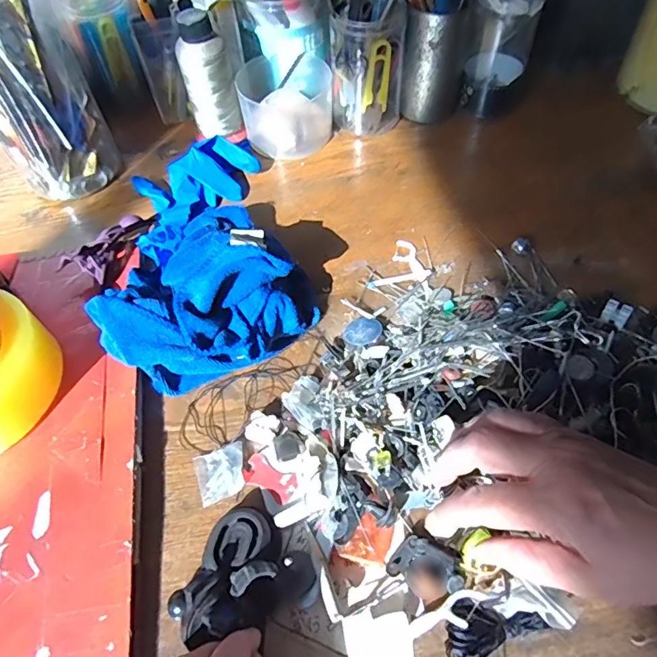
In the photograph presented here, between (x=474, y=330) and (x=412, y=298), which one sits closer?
(x=474, y=330)

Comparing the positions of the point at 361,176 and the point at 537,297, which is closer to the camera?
the point at 537,297

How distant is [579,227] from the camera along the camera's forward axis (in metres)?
0.453

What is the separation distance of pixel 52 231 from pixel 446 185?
0.387 metres

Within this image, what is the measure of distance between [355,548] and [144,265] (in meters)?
0.293

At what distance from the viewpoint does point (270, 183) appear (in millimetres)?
525

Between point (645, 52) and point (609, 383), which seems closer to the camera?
point (609, 383)

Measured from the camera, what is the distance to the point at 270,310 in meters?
0.373

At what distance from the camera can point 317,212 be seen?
49.4 centimetres

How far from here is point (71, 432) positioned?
1.167 ft

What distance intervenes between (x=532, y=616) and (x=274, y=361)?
234 millimetres

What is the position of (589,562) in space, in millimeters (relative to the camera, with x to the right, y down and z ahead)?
(118, 106, 231)

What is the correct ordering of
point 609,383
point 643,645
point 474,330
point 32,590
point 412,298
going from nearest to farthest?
point 643,645, point 32,590, point 609,383, point 474,330, point 412,298

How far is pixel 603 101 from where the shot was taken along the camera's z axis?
57.7 centimetres

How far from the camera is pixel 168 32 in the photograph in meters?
0.513

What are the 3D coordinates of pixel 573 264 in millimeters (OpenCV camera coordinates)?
(207, -54, 433)

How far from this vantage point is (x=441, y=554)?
0.296m

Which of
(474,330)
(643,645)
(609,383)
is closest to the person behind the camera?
(643,645)

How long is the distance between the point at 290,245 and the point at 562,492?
316 mm

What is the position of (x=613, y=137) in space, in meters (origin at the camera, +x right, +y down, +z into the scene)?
(0.302, -0.202, 0.543)

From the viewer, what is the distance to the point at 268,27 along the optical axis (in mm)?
535

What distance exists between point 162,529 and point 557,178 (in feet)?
1.536

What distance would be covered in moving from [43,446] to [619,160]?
556 mm
